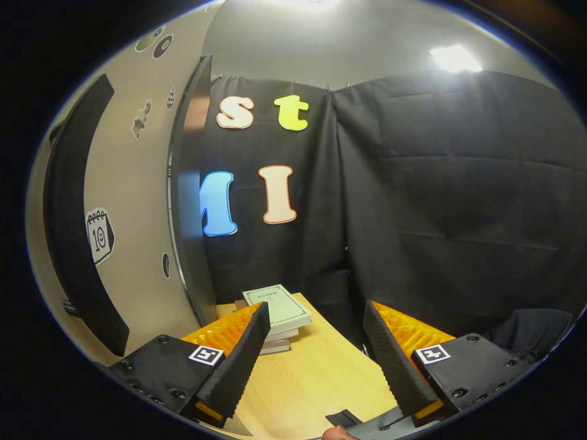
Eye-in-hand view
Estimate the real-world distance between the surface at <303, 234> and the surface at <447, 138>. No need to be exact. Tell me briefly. My estimate is 33 inches.
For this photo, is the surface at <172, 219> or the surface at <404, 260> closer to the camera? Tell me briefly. It's the surface at <172, 219>.
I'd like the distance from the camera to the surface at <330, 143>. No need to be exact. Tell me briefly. The depth is 38 inches.
